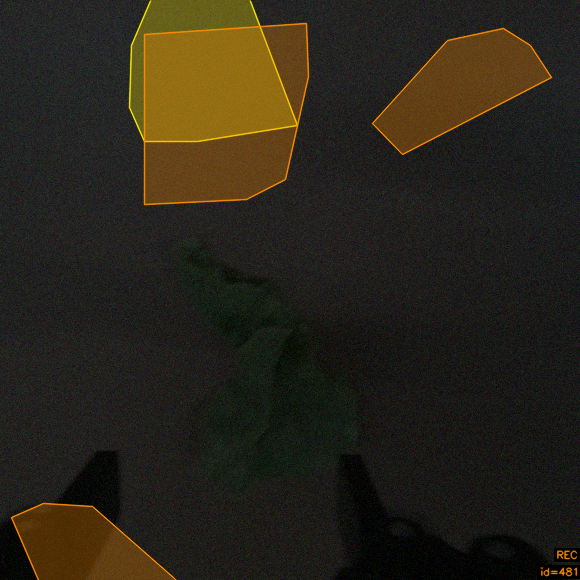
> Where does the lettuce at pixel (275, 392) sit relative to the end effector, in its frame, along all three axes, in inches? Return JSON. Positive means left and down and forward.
{"left_in": -0.7, "down_in": -0.3, "forward_in": 3.7}
